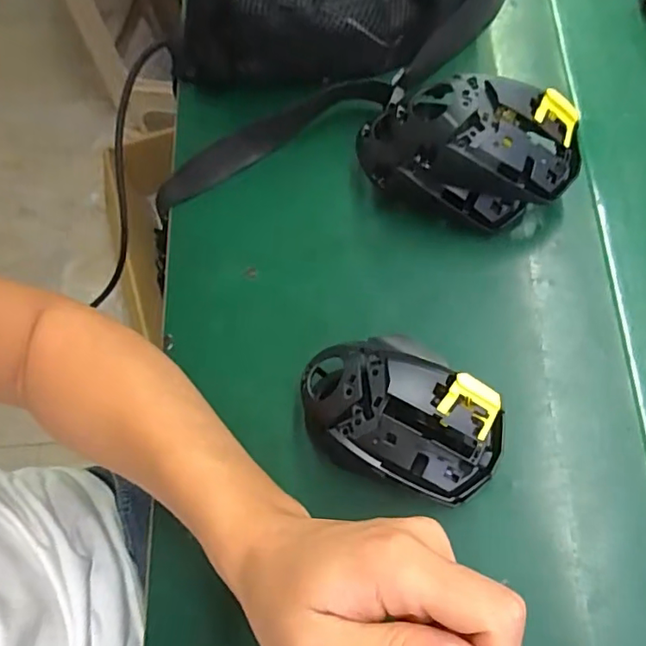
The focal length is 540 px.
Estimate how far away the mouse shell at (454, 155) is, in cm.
35.1
